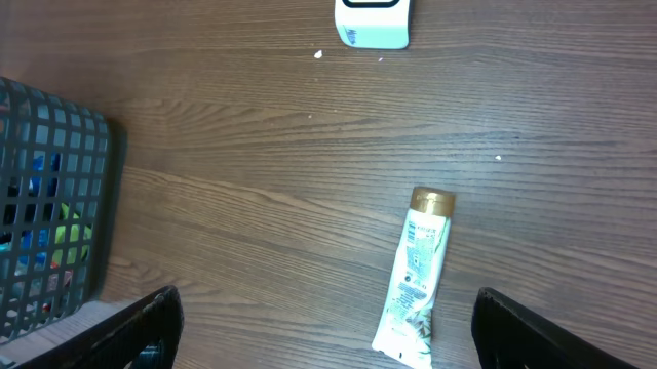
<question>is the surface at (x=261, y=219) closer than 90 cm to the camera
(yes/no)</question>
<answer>yes</answer>
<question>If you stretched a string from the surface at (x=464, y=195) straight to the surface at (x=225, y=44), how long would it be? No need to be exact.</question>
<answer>42 cm</answer>
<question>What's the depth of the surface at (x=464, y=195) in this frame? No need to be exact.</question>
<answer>40 cm</answer>
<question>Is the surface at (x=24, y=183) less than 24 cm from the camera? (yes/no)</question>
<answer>no</answer>
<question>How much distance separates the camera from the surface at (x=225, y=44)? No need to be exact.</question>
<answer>53 cm</answer>
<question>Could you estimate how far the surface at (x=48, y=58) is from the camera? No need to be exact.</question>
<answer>68 cm</answer>
